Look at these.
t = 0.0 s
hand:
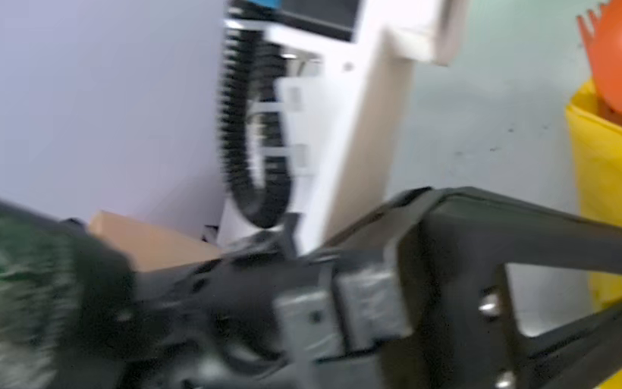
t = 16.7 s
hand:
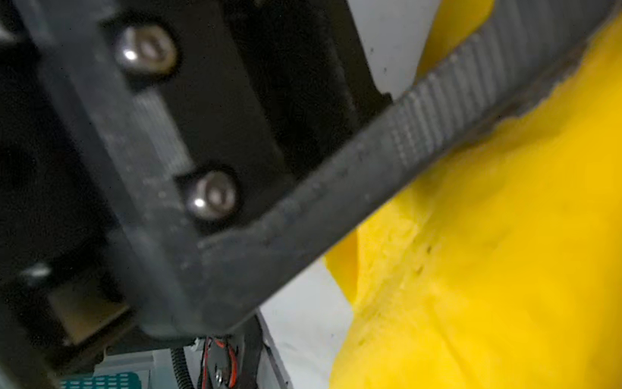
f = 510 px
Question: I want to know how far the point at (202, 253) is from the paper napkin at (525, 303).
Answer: approximately 2.0 in

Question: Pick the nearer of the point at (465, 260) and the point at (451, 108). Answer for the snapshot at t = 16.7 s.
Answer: the point at (451, 108)

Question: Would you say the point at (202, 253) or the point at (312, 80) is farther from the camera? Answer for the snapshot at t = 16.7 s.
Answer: the point at (312, 80)

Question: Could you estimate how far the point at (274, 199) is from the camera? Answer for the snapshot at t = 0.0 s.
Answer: approximately 6.6 in

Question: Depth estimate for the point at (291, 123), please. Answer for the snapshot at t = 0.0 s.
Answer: approximately 6.2 in

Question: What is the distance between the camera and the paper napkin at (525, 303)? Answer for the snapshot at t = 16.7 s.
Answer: approximately 3.2 in

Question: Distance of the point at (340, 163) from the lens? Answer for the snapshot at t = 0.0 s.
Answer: approximately 5.3 in

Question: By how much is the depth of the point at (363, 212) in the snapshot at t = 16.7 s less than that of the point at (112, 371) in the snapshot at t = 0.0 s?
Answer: 3.1 in

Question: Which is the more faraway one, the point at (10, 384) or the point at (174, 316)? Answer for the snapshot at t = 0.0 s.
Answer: the point at (174, 316)

